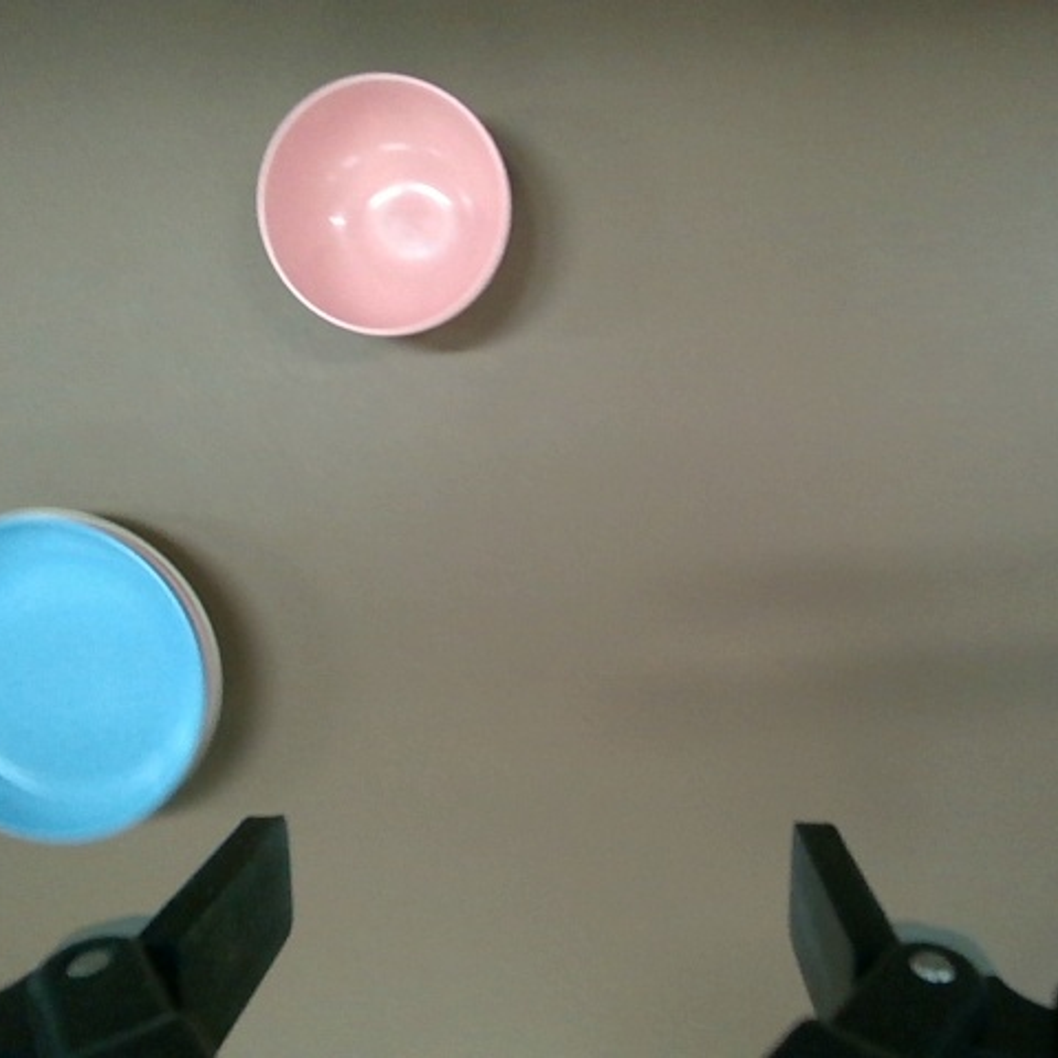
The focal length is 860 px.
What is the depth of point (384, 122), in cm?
47.1
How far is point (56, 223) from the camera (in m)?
0.512
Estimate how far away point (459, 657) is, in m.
0.541
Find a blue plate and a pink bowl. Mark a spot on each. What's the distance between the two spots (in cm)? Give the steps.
Blue plate: at (54, 649), depth ≈ 53.1 cm
Pink bowl: at (382, 186), depth ≈ 49.1 cm
Offset across the image ≈ 34.9 cm
Depth offset = 53.1 - 49.1 = 4.0 cm
Distance = √(offset across the image² + depth offset²) = √(34.9² + 4.0²) = 35.1 cm
